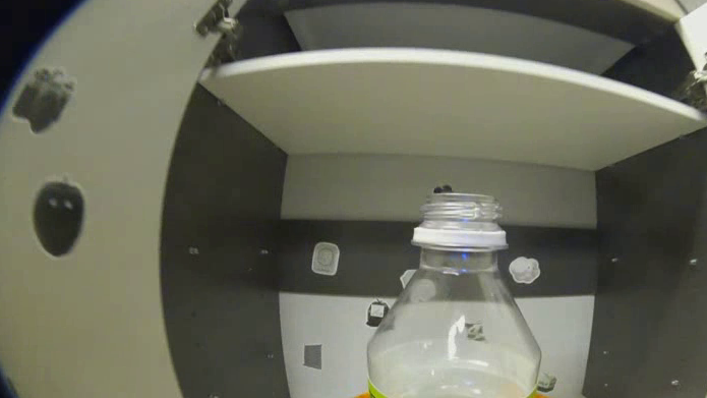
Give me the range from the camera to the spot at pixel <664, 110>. Around 7.4 inches
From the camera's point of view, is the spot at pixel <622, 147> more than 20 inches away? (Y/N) N
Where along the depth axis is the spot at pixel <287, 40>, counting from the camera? Around 15.5 inches
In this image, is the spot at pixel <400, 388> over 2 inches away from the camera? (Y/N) Y
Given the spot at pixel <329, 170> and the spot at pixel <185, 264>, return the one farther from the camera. The spot at pixel <329, 170>
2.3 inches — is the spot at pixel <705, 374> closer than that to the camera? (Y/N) N
